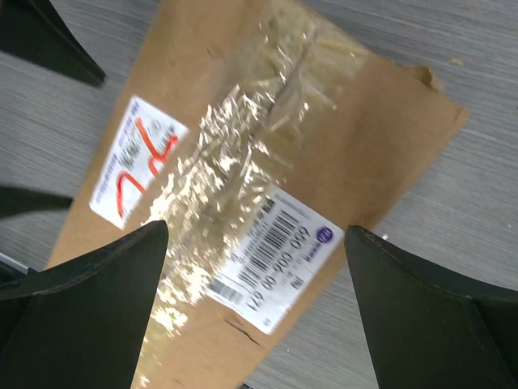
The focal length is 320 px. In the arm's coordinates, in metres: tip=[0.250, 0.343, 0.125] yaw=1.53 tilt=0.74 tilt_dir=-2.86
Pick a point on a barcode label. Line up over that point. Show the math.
Barcode label: at (285, 224)
Where the gripper would land: (263, 224)
Error right in the picture ≈ 0.012 m
Error up in the picture ≈ 0.000 m
Picture right, in the arm's axes = (cos(yaw), sin(yaw)) = (cos(1.53), sin(1.53)) = (0.041, 0.999)
Picture up, in the arm's axes = (-sin(yaw), cos(yaw)) = (-0.999, 0.041)
Move = error right * picture right + error up * picture up = 0.012 * (0.041, 0.999) + 0.000 * (-0.999, 0.041) = (0.000, 0.012) m
Target = tip + move = (0.250, 0.343) + (0.000, 0.012) = (0.250, 0.355) m
Length of the move = sqrt(0.000^2 + 0.012^2) = 0.012 m
Lined up already (within 0.02 m)? 0.012 < 0.02, so yes
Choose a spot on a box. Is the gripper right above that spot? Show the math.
Box: at (316, 133)
Where the gripper would land: (263, 224)
Error right in the picture ≈ 0.025 m
Error up in the picture ≈ 0.046 m
Picture right, in the arm's axes = (cos(yaw), sin(yaw)) = (cos(1.53), sin(1.53)) = (0.041, 0.999)
Picture up, in the arm's axes = (-sin(yaw), cos(yaw)) = (-0.999, 0.041)
Move = error right * picture right + error up * picture up = 0.025 * (0.041, 0.999) + 0.046 * (-0.999, 0.041) = (-0.045, 0.027) m
Target = tip + move = (0.250, 0.343) + (-0.045, 0.027) = (0.205, 0.370) m
Length of the move = sqrt((-0.045)^2 + 0.027^2) = 0.052 m
Lined up (within 0.02 m)? 0.052 >= 0.02, so no
